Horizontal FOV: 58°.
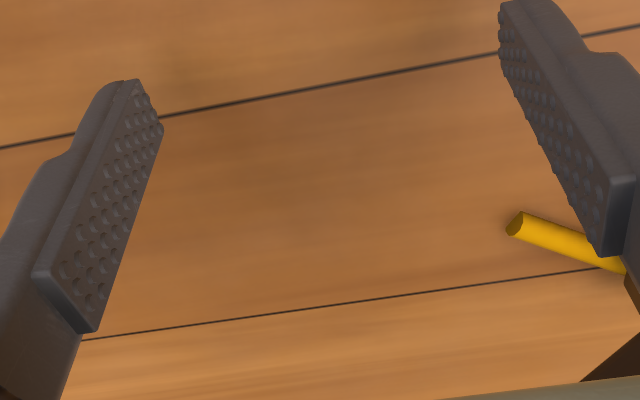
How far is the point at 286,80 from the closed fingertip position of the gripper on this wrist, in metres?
0.04

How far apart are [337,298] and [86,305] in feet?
0.48

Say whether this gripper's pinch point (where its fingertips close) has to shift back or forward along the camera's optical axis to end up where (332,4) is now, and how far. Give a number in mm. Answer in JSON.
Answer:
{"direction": "forward", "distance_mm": 20}

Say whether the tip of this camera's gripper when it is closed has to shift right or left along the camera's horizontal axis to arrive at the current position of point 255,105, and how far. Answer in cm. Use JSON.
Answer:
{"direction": "left", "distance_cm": 1.9}

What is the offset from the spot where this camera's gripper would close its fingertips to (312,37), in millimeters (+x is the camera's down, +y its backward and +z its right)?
(-15, -26, -2)

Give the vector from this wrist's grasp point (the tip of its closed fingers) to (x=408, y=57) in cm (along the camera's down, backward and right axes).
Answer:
(-1.1, -3.0, 2.5)

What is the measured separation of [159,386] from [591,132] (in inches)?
9.57

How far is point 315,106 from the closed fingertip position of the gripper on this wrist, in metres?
0.04

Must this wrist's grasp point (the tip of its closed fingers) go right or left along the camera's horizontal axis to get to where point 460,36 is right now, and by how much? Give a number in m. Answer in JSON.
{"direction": "right", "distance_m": 0.039}

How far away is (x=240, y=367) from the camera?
263 millimetres

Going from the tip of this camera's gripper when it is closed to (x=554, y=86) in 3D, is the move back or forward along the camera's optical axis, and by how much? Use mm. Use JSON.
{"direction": "back", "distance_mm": 37}

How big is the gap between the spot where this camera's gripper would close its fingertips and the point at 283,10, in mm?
31

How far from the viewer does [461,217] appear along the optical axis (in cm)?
20.2

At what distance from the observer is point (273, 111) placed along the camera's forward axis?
173 millimetres

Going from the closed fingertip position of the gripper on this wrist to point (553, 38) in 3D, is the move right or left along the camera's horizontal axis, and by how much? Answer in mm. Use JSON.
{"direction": "right", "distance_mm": 43}

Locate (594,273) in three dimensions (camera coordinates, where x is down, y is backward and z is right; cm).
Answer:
(2.9, -22.3, 10.7)

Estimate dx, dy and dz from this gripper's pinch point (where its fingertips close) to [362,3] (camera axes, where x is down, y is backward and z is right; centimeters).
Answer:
(-2.2, -2.0, 1.1)

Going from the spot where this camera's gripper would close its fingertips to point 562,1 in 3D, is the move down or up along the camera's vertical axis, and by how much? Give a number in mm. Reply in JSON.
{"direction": "up", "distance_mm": 23}

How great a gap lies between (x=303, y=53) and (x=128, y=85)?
52mm

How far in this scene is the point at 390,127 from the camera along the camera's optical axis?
0.581 feet
